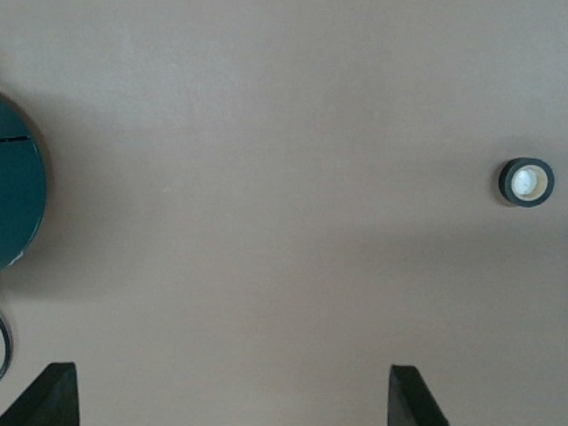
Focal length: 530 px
Pixel x=564, y=144 and pixel x=395, y=321: distance? I need it in cm. Answer in JSON.
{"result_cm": 27.0}
Can you tell how far pixel x=395, y=321 is from the camera? I need it in cm. Answer in JSON.
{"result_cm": 62.2}
Depth of pixel x=548, y=142 from the viewer? I need it in cm. Answer in JSON.
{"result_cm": 57.9}
Compute the norm of the vector from pixel x=459, y=52 to pixel x=374, y=418. I need it in cm. Answer in JSON.
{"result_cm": 43.3}
